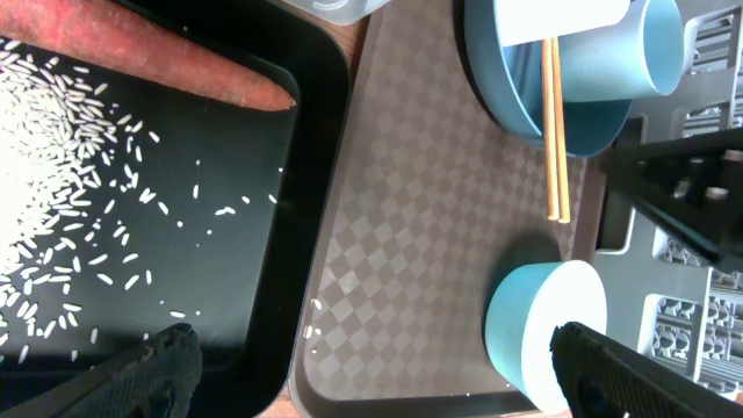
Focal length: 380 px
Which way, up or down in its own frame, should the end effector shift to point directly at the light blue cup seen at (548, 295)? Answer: down
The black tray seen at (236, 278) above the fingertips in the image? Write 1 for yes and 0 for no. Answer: 1
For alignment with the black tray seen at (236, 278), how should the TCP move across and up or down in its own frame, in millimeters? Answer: left 71 / down 45
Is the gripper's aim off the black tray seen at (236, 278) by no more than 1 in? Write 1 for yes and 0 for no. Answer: 0
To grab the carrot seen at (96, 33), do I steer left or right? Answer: left
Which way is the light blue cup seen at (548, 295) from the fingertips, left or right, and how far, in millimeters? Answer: right 128
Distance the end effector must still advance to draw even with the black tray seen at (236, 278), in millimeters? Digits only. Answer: 89
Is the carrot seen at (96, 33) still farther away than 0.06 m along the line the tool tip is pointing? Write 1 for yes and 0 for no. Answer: 1
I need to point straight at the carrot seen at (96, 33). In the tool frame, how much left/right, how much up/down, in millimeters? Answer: left 105 / up 70
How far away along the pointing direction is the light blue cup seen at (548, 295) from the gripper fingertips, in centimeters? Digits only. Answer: 14.9
